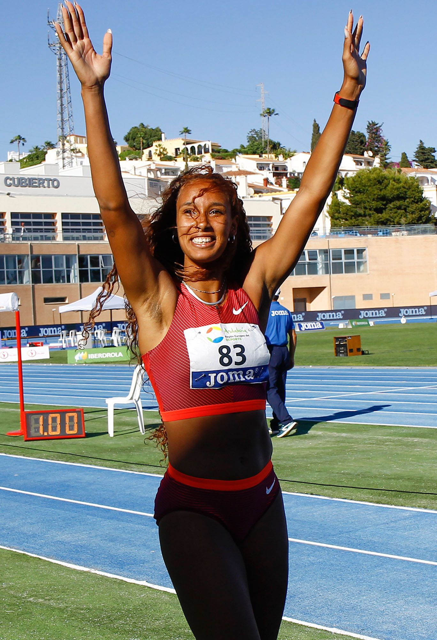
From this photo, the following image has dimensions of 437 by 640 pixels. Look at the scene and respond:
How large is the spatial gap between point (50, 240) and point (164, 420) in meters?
54.7

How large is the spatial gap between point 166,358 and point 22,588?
10.6 ft

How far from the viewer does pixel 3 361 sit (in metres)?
31.7

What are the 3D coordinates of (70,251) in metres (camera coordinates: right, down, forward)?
(-10.37, -4.79, 55.31)

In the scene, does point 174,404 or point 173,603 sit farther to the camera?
point 173,603

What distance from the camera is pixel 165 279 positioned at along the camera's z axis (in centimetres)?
250

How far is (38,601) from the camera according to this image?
4770 millimetres

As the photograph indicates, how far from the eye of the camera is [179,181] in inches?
107

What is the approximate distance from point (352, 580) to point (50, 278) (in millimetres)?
51252

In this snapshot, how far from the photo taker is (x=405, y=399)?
1426 centimetres

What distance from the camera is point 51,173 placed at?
6738 centimetres

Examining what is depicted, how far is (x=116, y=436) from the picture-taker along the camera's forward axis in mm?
11727

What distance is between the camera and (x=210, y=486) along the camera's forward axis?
235cm

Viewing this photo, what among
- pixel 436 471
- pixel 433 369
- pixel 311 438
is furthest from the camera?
pixel 433 369

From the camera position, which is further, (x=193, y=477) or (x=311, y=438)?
(x=311, y=438)

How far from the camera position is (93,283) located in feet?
186

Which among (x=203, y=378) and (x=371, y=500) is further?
(x=371, y=500)

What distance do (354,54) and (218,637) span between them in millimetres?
1926

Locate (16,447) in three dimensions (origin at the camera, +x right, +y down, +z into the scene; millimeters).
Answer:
(-2822, 1774, 11055)

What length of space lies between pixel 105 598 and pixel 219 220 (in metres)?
3.05

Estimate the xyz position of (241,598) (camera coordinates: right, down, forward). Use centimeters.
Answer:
(7, 79, 224)

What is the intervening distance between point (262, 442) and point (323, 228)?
7368cm

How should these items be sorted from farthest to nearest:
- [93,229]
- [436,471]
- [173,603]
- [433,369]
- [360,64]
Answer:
1. [93,229]
2. [433,369]
3. [436,471]
4. [173,603]
5. [360,64]
